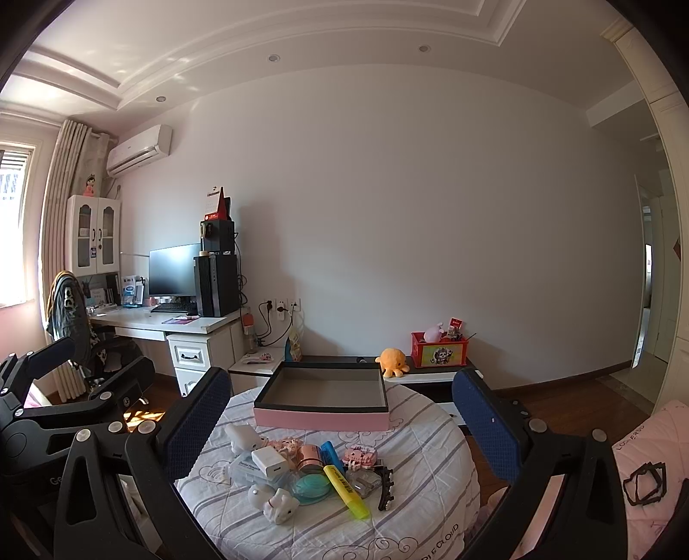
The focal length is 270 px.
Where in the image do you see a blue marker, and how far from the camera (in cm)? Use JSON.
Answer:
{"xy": [332, 455], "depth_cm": 38.8}

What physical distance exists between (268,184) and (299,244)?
485 mm

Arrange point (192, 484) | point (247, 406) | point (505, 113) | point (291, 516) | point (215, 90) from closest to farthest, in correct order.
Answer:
point (291, 516)
point (192, 484)
point (247, 406)
point (505, 113)
point (215, 90)

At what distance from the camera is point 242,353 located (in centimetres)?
162.0

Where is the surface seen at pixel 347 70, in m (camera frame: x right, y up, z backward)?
(0.063, 1.732, -1.502)

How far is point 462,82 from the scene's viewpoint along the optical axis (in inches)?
55.74

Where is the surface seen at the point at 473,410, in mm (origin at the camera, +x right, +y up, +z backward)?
(54, -47, -90)

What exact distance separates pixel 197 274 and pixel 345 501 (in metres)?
1.457

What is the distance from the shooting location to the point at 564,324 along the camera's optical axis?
155.3cm

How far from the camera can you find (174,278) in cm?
164.5

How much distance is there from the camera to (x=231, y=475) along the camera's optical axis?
1.122ft

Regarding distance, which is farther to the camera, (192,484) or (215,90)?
(215,90)

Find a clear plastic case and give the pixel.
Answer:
(243,470)

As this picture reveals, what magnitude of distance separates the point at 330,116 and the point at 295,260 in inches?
42.05

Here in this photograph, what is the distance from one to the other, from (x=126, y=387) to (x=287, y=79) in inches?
90.00

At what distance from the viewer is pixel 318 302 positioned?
172.5 centimetres

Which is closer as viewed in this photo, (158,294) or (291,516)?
(291,516)

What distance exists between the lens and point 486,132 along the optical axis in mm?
1466

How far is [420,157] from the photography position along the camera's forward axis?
155.3cm
